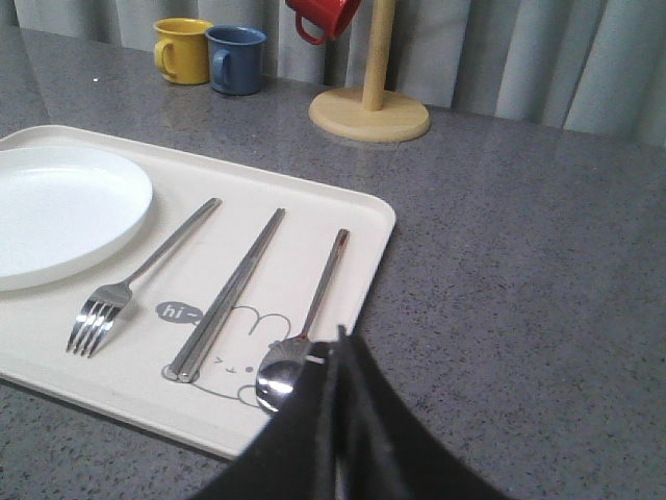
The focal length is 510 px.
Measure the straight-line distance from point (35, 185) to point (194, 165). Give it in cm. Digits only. 13.2
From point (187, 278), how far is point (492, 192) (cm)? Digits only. 30.5
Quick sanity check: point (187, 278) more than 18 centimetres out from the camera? Yes.
